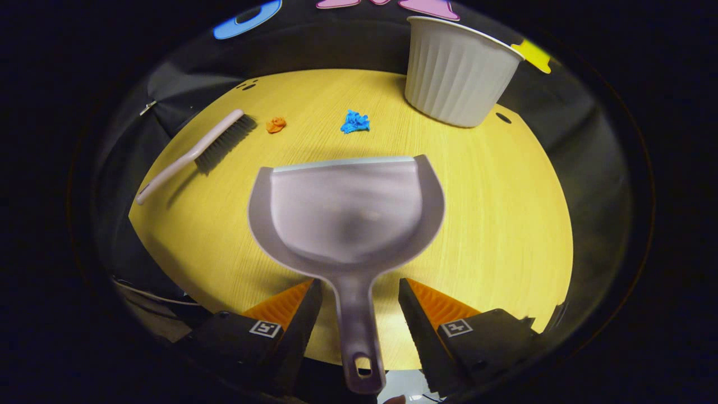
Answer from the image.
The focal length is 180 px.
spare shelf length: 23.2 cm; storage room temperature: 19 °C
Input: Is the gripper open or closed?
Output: The gripper is open, with its two fingers apart.
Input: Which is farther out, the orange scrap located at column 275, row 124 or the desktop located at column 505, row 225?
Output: The orange scrap
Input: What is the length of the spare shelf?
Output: 23.2 cm
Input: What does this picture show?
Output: A gripper is over a yellowish wooden surface with a dustpan, a brush, a pale ribbed bin and two small crumpled scraps, one orange and one blue.
